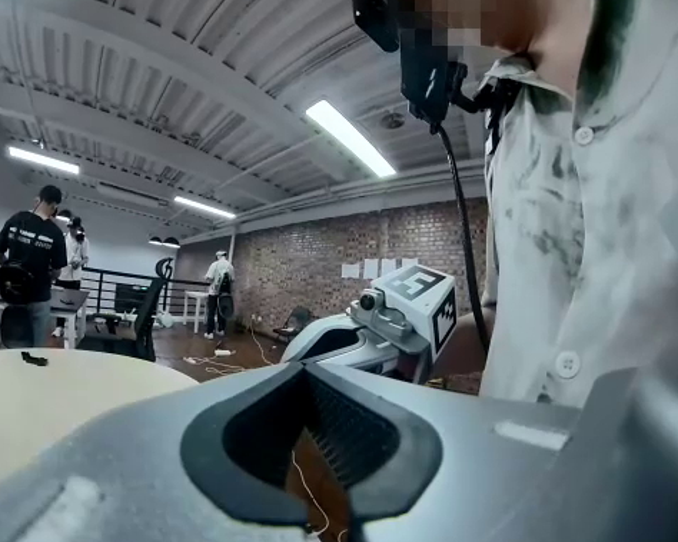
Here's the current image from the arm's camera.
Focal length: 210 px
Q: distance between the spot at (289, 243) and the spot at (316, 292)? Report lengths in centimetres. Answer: 121 cm
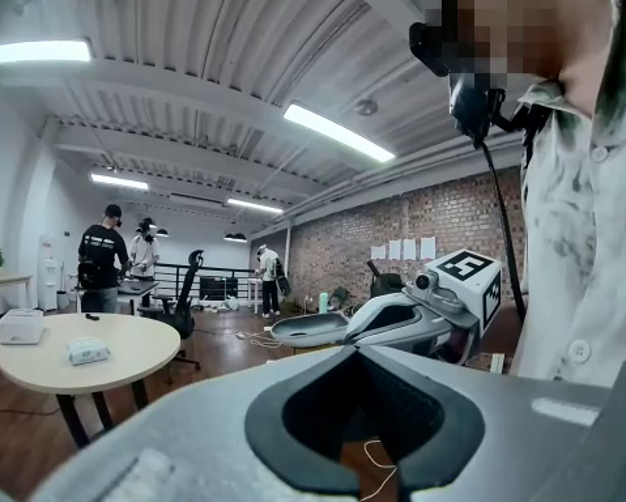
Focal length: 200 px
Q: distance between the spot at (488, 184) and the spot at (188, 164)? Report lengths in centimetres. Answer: 439 cm
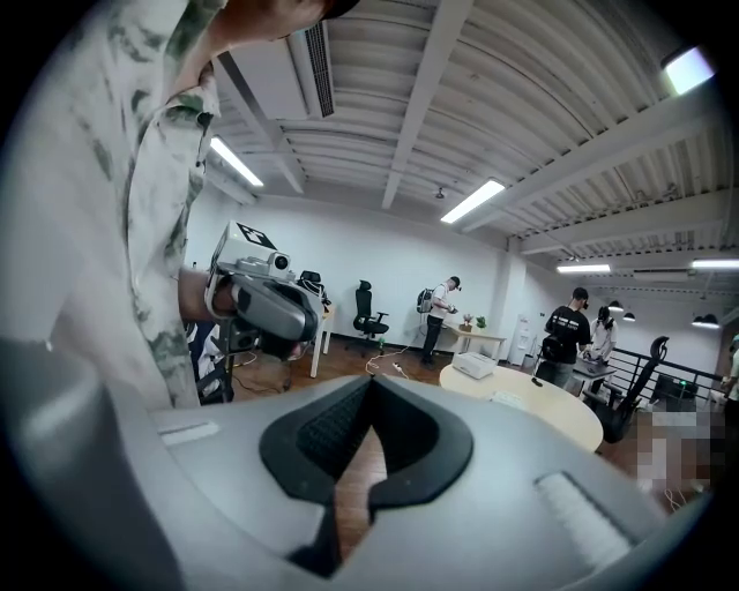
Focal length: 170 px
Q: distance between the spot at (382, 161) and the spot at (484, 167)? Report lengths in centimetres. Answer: 142 cm
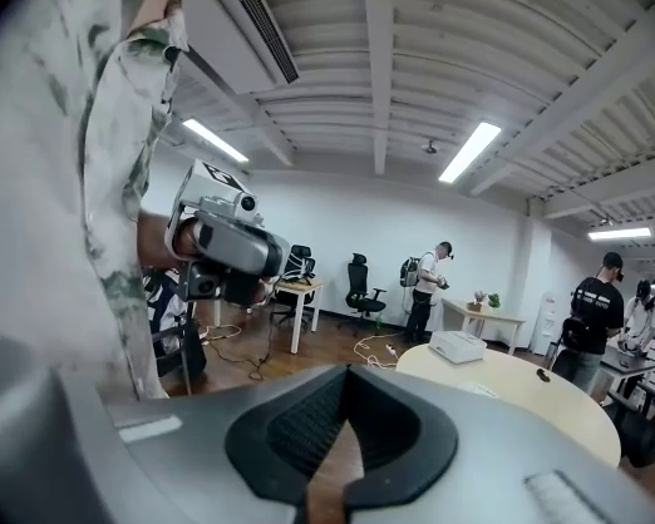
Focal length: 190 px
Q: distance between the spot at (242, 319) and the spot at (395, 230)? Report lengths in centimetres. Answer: 285 cm
